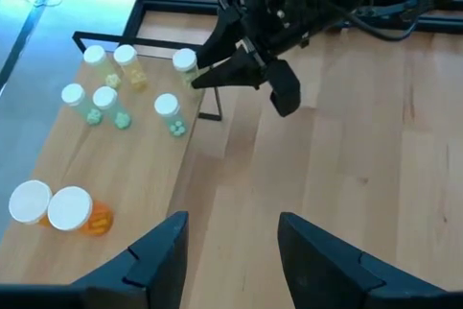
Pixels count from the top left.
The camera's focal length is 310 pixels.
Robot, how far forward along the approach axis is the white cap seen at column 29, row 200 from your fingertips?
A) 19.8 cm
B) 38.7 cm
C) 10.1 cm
A) 19.8 cm
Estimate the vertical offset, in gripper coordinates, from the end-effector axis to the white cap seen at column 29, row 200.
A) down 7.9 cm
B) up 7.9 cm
A) down 7.9 cm
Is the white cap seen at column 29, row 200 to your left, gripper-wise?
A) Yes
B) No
A) Yes
